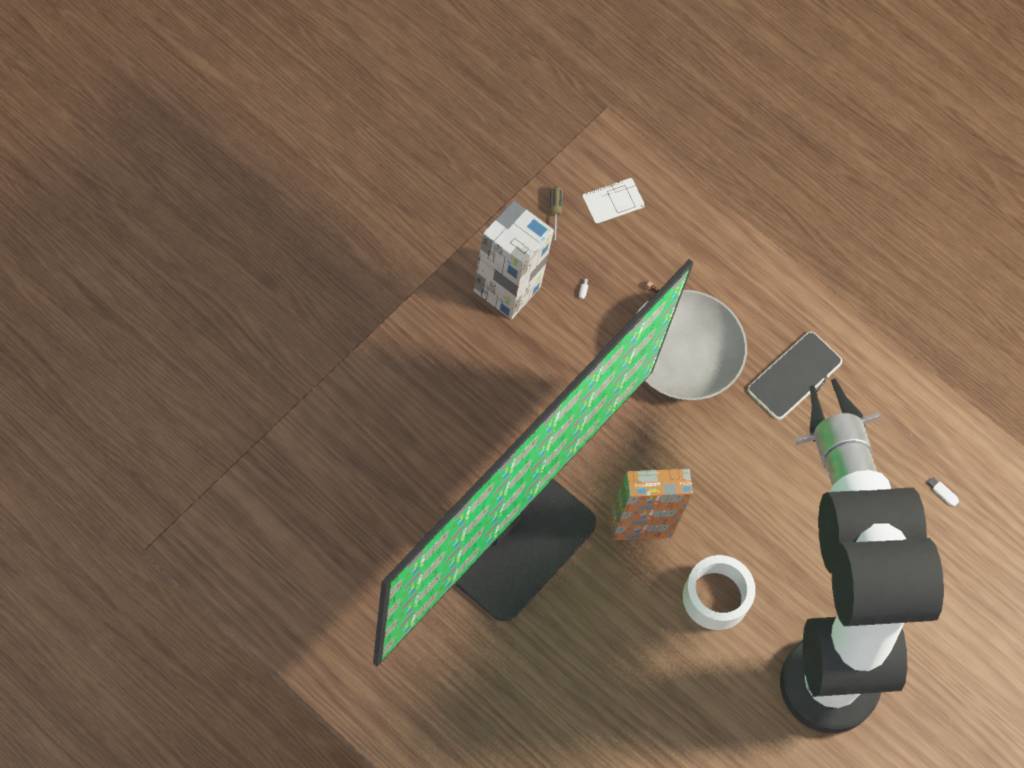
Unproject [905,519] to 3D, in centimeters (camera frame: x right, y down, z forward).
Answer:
(51.7, 17.8, 285.9)

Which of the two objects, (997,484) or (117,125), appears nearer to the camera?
(997,484)

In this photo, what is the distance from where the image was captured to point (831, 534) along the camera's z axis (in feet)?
9.464

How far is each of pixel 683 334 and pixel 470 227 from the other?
1.008 metres

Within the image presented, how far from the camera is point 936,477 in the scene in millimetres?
3291

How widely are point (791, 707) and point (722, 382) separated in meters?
0.506

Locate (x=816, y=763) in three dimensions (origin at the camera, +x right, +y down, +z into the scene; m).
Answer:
(0.434, 0.541, 3.103)

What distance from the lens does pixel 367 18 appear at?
4.424 meters

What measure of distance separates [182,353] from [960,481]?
154.7cm

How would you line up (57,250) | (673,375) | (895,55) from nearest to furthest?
(673,375) < (57,250) < (895,55)

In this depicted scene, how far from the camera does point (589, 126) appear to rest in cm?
347.4

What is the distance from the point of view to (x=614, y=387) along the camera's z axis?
3.013m

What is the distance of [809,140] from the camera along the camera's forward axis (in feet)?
14.449

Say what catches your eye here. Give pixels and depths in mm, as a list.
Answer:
- USB stick (943, 492): 3273 mm
- bowl (699, 349): 3334 mm

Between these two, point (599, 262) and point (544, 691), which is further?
point (599, 262)

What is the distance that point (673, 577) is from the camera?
3.193 metres

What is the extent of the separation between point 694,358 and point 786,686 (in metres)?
0.531

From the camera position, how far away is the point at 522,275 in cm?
319.4
